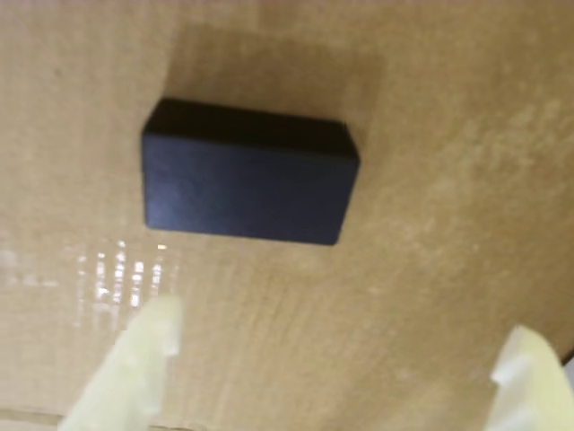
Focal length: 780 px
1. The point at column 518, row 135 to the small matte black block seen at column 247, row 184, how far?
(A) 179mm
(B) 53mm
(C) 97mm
B
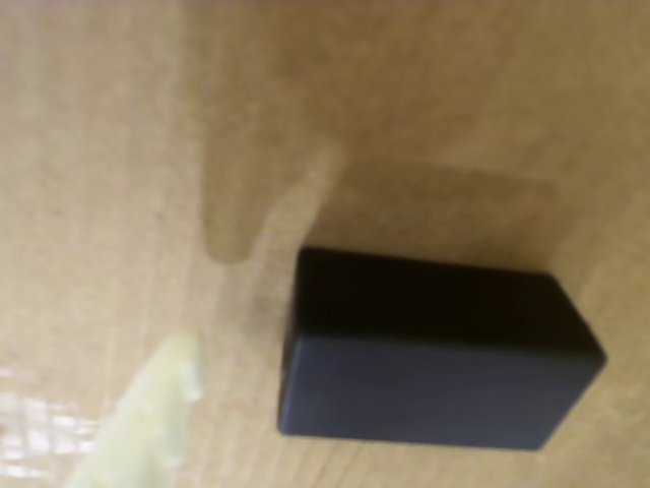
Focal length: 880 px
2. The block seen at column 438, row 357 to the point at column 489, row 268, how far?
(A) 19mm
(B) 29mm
A
